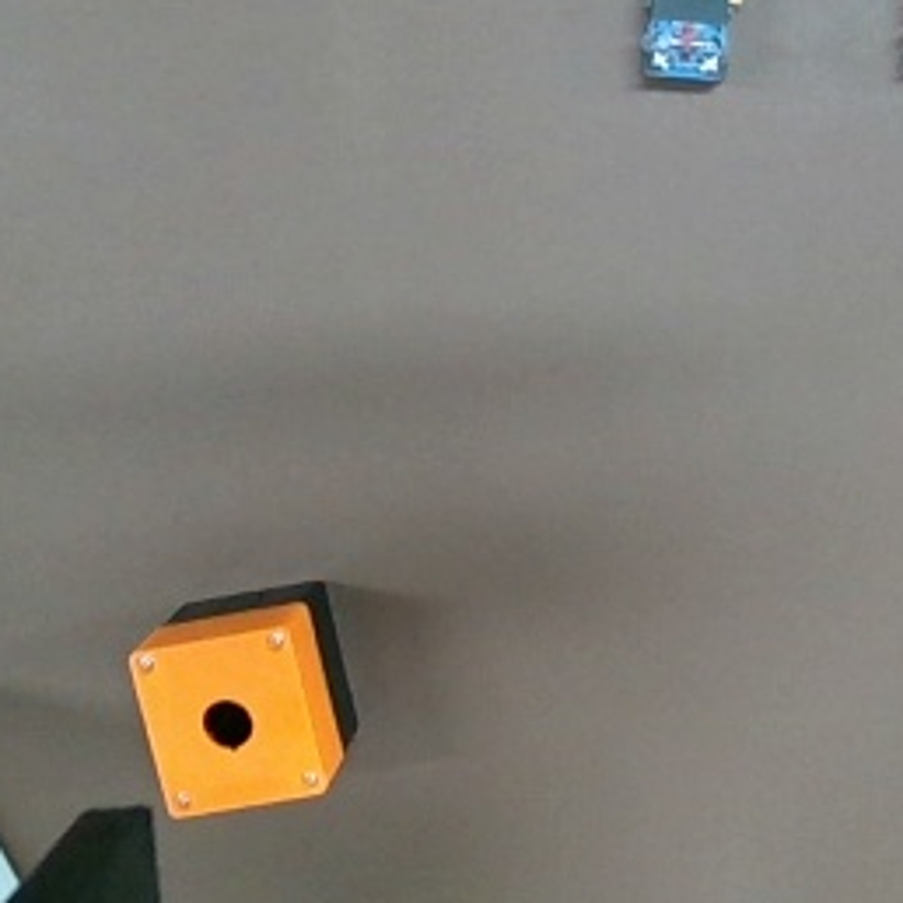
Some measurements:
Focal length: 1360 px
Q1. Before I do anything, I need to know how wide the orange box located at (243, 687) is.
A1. 88 millimetres

